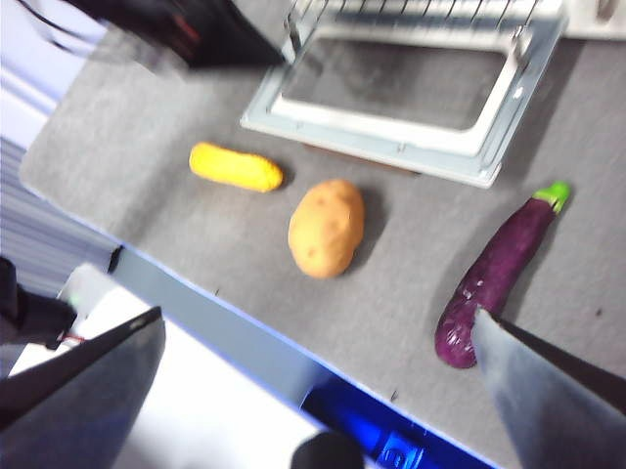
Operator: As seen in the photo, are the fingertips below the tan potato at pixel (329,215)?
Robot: yes
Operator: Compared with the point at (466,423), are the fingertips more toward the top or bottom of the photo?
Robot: top
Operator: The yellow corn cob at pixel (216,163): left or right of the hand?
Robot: left
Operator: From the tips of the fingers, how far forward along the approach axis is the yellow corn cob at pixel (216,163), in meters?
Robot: about 0.379 m
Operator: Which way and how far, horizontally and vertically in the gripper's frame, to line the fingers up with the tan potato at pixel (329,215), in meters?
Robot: 0.008 m right, 0.051 m down
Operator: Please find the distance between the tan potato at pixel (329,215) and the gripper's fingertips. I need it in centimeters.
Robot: about 24.9 cm
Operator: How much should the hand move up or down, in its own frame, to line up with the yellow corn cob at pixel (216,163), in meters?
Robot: 0.035 m down
